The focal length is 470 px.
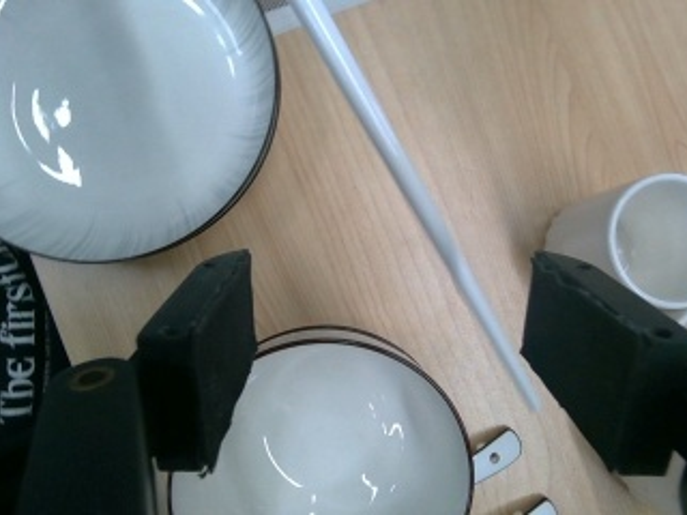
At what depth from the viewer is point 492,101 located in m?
0.279

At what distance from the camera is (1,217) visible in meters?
0.231

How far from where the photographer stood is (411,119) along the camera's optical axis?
27.6cm

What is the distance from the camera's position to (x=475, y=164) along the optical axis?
27.6 cm

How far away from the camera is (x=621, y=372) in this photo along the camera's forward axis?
0.233ft

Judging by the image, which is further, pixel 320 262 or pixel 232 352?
pixel 320 262

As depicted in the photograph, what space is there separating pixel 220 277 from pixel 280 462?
0.534 feet

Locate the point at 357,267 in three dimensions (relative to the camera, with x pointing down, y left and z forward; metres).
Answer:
(0.006, -0.008, 0.270)

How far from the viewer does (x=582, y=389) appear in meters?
0.081

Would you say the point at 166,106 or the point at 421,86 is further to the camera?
the point at 421,86

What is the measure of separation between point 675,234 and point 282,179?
211 mm

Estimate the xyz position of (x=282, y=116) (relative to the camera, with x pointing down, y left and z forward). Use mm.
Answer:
(-82, 36, 272)

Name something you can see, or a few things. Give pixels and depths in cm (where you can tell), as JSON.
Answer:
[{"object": "chopstick", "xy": [411, 194]}, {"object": "white bowl", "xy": [325, 428], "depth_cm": 22.2}, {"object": "white plate", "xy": [89, 119], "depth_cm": 25.5}]

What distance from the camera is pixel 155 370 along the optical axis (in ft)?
0.227

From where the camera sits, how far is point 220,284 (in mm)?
83

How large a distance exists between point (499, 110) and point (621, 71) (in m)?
0.083

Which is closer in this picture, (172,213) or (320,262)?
(172,213)

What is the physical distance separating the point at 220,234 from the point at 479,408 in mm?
180
